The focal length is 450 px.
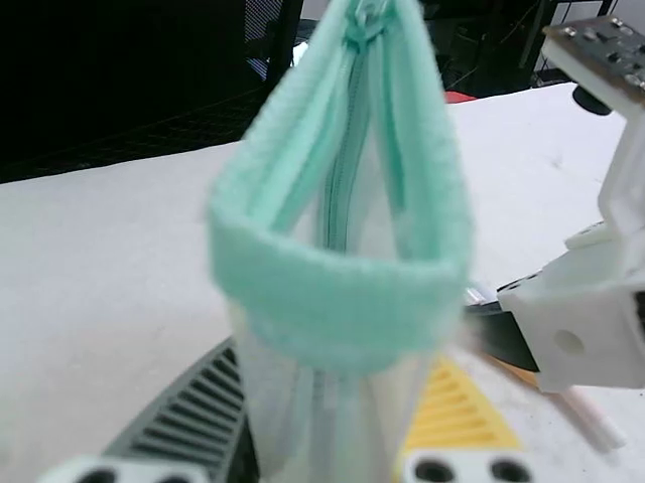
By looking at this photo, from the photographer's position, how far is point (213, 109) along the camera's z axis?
0.625 meters

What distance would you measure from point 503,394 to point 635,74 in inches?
8.10

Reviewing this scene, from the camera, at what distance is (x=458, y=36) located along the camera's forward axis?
2.530m

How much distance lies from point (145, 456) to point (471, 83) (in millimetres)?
2785

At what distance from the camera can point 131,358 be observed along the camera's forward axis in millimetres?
281

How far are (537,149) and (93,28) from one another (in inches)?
19.84

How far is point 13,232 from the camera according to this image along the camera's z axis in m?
0.355

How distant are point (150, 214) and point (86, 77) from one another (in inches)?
9.52

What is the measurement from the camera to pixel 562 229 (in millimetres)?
407

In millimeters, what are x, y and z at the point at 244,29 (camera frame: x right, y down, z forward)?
(-102, -277, 594)

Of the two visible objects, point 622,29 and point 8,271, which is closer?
point 622,29

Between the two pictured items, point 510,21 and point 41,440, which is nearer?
point 41,440

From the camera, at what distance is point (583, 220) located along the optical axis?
16.50 inches

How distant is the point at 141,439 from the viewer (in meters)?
0.082

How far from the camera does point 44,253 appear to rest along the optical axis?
342 mm

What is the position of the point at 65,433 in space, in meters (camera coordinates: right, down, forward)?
(-0.138, 0.102, 0.243)

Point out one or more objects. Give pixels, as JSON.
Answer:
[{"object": "mint pouch", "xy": [343, 303]}]

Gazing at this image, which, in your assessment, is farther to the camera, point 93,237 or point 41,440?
point 93,237
